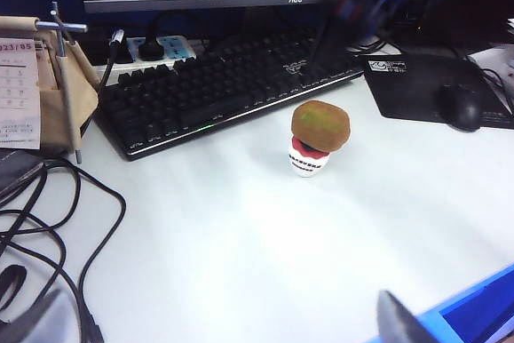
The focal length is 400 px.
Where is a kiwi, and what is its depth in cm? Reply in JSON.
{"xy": [320, 123], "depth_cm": 45.7}
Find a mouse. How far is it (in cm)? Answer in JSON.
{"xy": [458, 102], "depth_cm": 66.9}
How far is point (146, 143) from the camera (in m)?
0.504
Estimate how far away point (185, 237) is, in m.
0.429
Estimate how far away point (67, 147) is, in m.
0.466
